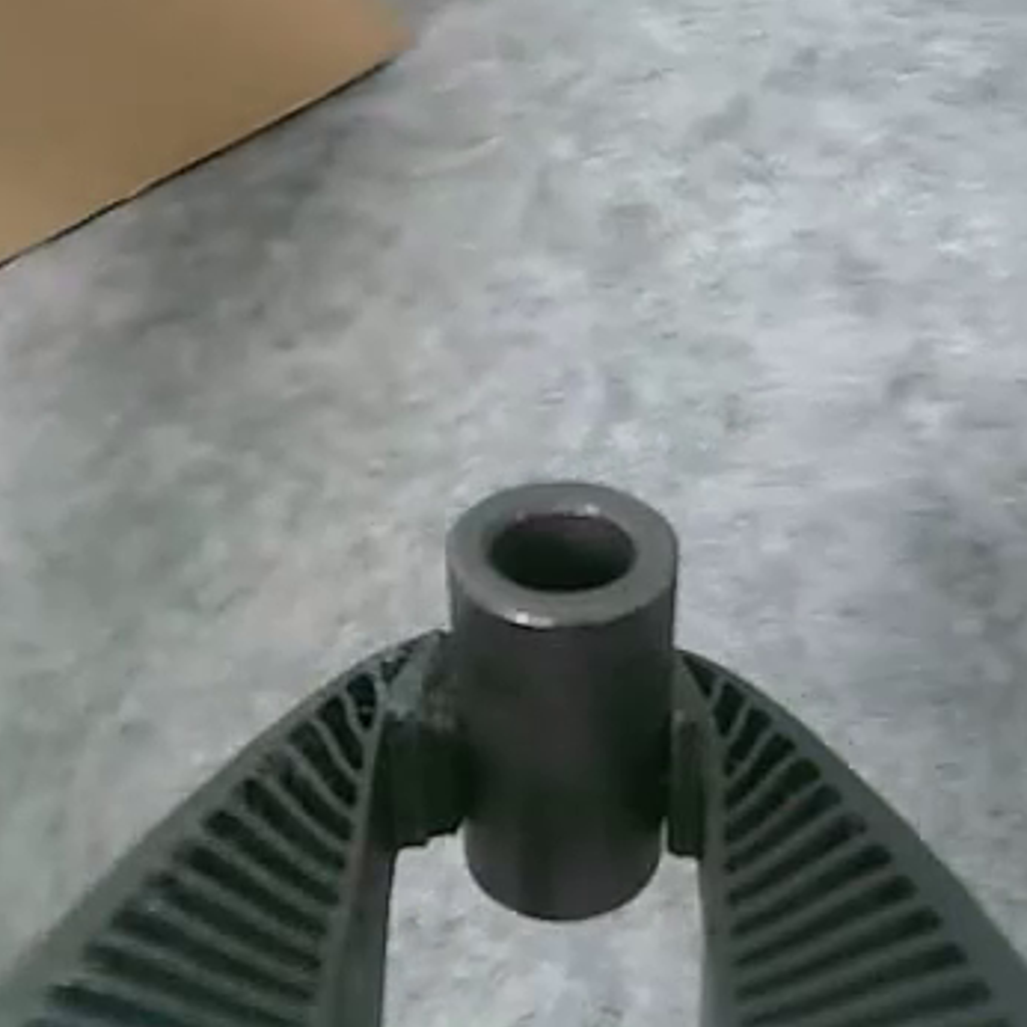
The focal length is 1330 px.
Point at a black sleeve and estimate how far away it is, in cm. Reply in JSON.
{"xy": [559, 693], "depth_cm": 11.1}
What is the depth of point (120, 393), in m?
0.276
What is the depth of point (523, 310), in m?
0.266
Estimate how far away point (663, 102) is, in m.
0.281
